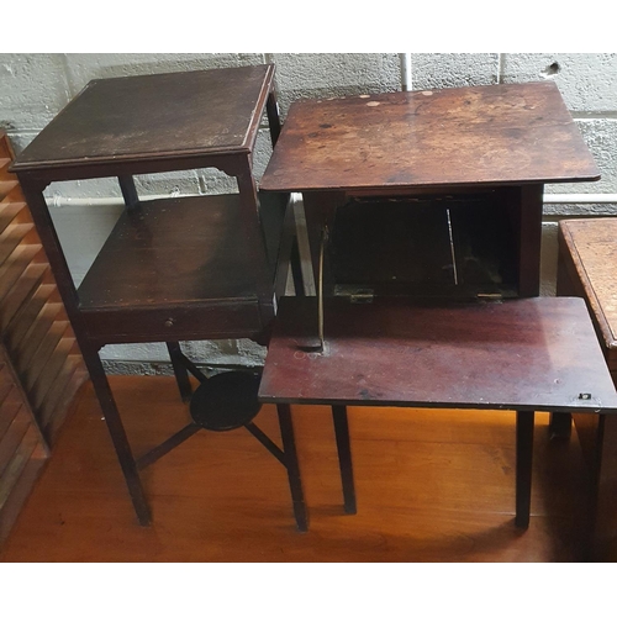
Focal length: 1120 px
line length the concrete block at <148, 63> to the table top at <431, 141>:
2.4 ft.
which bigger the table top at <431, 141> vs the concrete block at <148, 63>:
The table top.
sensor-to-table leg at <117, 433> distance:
7.1 ft.
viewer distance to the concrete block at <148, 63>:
7.6 ft.
